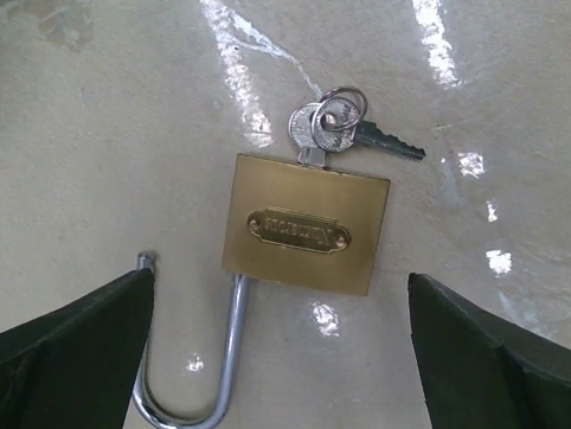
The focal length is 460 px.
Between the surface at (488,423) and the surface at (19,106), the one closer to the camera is the surface at (488,423).
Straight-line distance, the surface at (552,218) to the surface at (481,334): 10.4 cm.
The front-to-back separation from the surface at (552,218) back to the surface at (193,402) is 3.4 cm.
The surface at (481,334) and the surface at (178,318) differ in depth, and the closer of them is the surface at (481,334).
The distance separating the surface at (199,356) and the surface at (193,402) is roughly 2.3 cm.
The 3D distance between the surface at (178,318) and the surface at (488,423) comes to 13.9 cm.
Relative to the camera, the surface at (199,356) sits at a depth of 20.0 cm.
